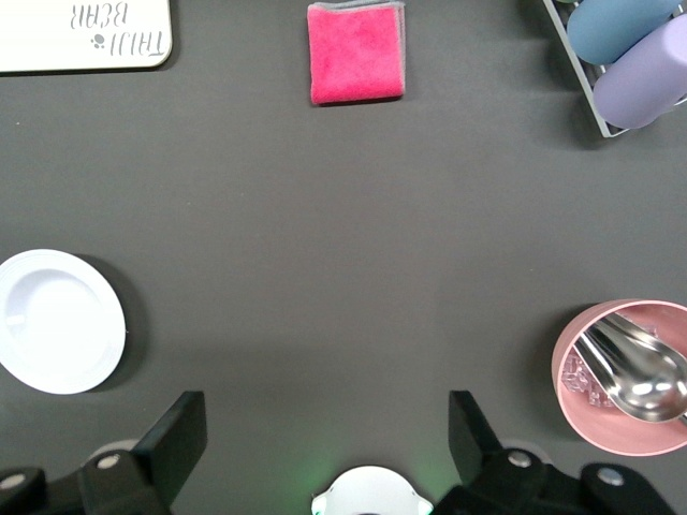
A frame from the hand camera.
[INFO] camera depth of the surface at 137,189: 59 centimetres
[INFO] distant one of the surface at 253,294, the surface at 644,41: The surface at 253,294
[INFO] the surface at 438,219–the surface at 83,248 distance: 52 centimetres
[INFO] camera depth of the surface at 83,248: 62 centimetres
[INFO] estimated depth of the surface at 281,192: 58 centimetres
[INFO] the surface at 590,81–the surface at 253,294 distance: 52 centimetres
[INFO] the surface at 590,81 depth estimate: 51 centimetres
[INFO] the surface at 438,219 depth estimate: 56 centimetres
